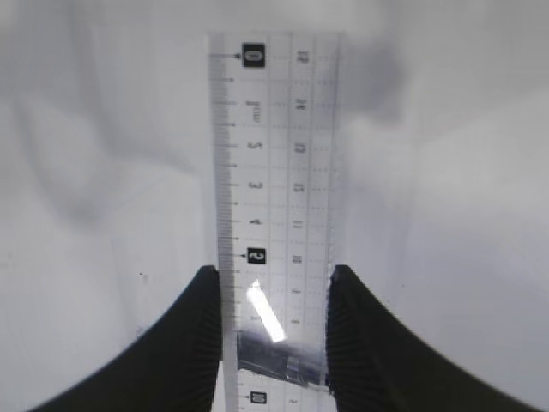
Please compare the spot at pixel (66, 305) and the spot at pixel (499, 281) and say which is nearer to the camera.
spot at pixel (499, 281)
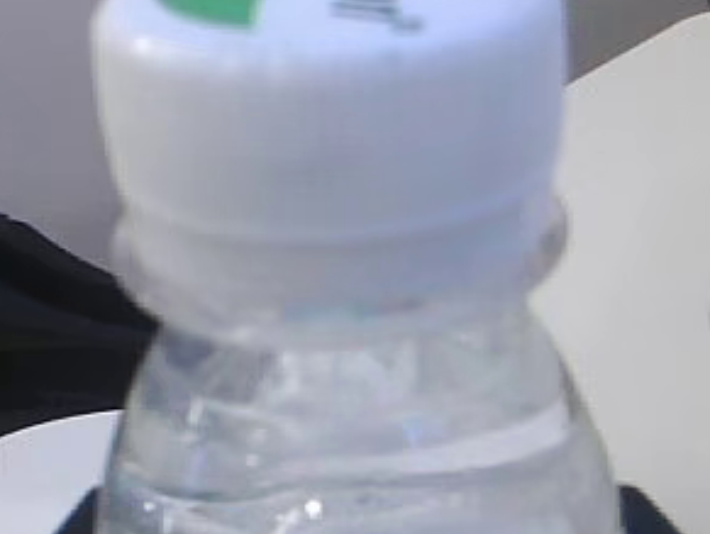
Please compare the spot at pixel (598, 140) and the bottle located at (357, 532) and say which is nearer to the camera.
bottle located at (357, 532)
